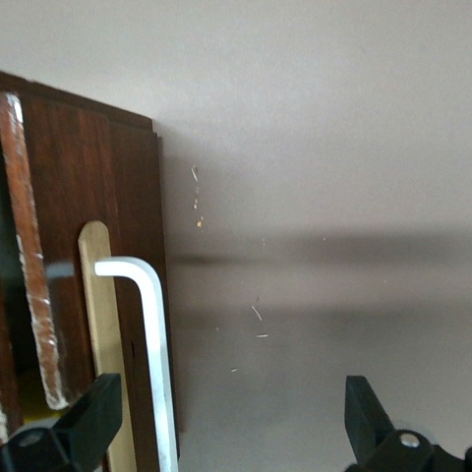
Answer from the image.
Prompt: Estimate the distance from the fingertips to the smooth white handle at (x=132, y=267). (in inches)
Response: Approximately 3.1 in.

